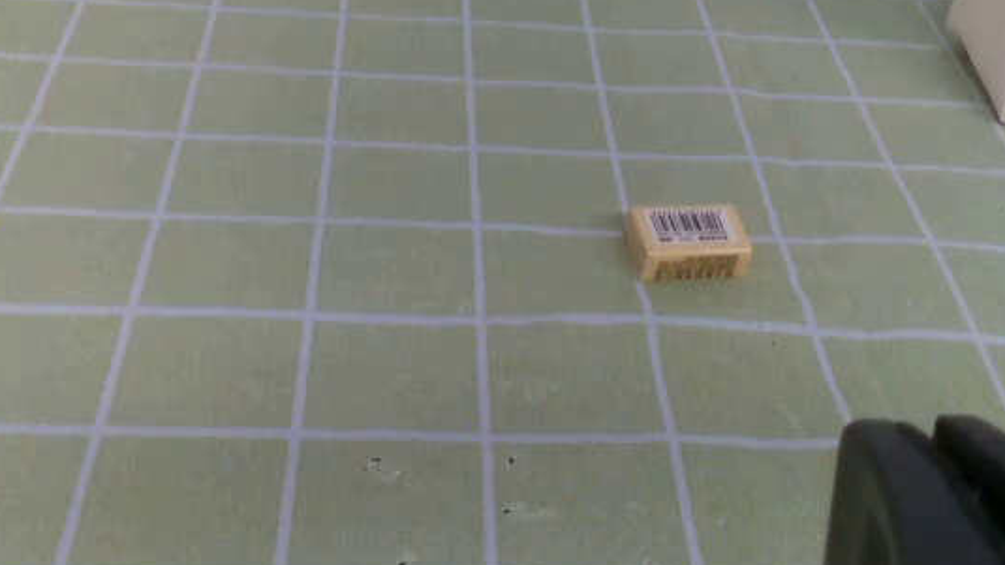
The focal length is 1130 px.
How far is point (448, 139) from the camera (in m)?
0.386
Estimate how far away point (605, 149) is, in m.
0.389
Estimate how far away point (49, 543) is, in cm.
26.1
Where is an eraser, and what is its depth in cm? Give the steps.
Pixel: (677, 243)
Opposite edges: (630, 244), (748, 241)
Size in the image = sqrt((748 - 630)^2 + (244 - 241)^2) = 118 px
Real size: about 3.5 cm
Depth = focal length * real size / size in the image = 1130 * 3.5 / 118 = 33.5 cm
